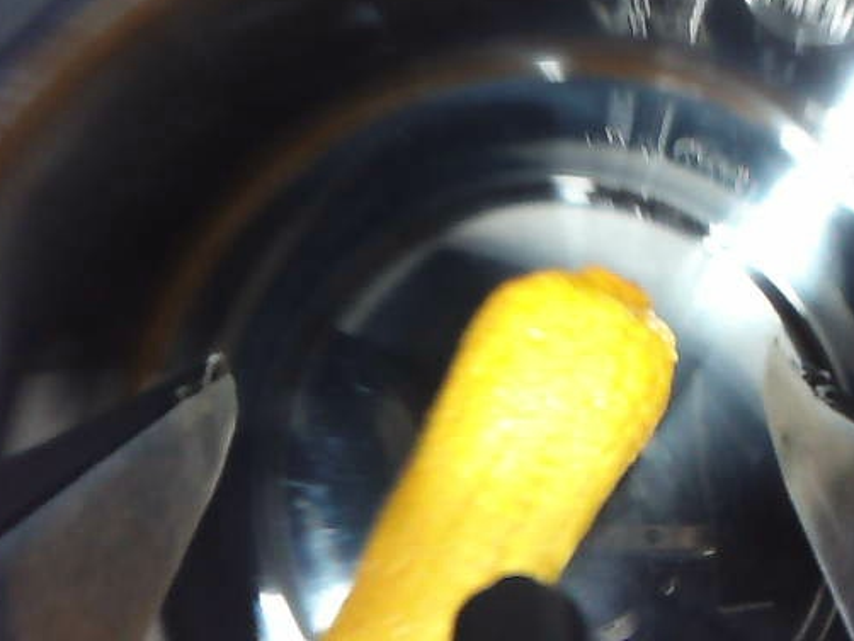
TCP aim correction toward the corn near 526,437: right: 0.4 cm and down: 1.3 cm
